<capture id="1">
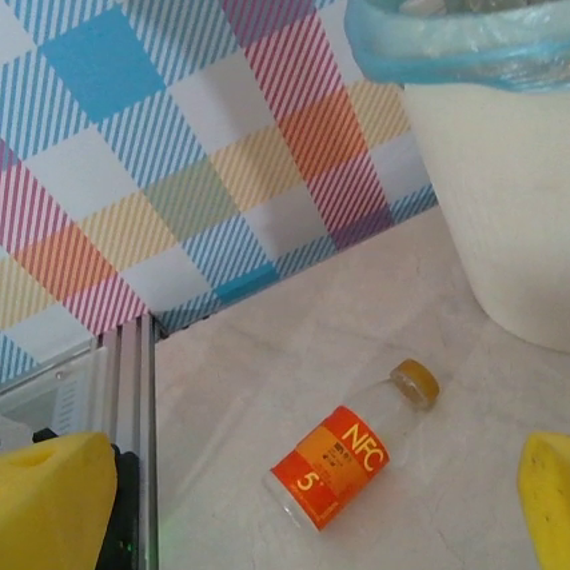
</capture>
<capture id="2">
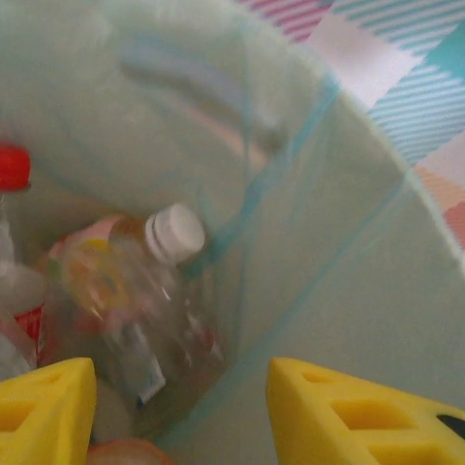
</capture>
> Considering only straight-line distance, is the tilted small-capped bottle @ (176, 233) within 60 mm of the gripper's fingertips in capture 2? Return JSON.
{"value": false}
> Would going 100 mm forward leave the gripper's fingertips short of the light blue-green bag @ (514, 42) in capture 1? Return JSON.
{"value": true}
